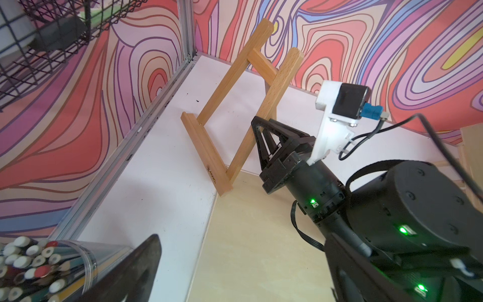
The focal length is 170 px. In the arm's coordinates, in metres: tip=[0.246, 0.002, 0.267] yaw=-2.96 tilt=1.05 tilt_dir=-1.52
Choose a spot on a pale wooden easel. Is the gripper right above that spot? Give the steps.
Pale wooden easel: at (277, 79)
Spot straight below the gripper: (212, 258)
Gap right in the picture ≈ 0.062 m
Gap up in the picture ≈ 0.206 m
Picture right, in the arm's axes = (cos(yaw), sin(yaw)) = (cos(-2.96), sin(-2.96)) = (-0.984, -0.181)
Picture up, in the arm's axes = (-sin(yaw), cos(yaw)) = (0.181, -0.984)
Move = gap right * picture right + gap up * picture up = 0.062 * (-0.984, -0.181) + 0.206 * (0.181, -0.984) = (-0.024, -0.214) m
Goal = tip + move = (0.246, 0.002) + (-0.024, -0.214) = (0.222, -0.212) m
Distance to move = sqrt((-0.024)^2 + (-0.214)^2) = 0.215 m
Lined up (within 0.02 m)? 0.215 >= 0.02, so no
